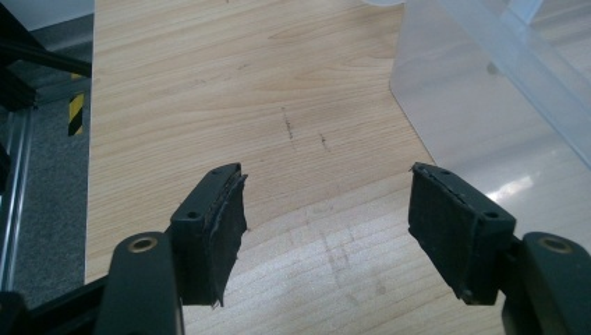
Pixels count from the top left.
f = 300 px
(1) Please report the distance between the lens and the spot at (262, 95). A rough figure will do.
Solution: Roughly 24 cm from the viewpoint.
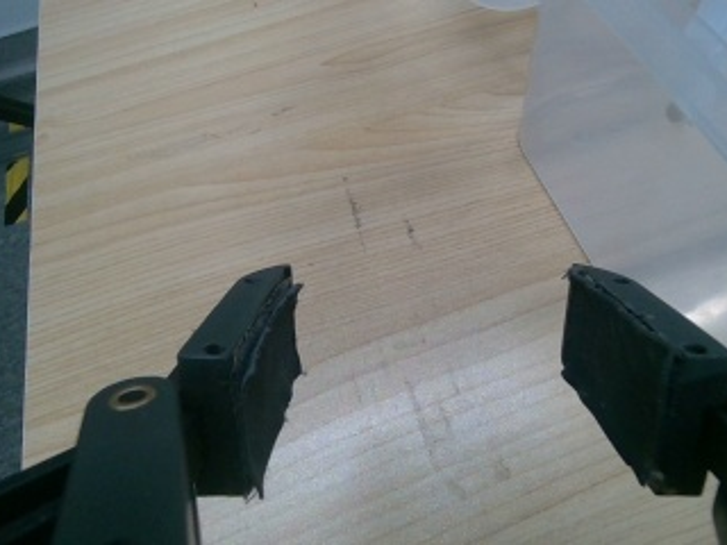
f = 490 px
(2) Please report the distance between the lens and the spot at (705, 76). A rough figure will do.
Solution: Roughly 11 cm from the viewpoint.
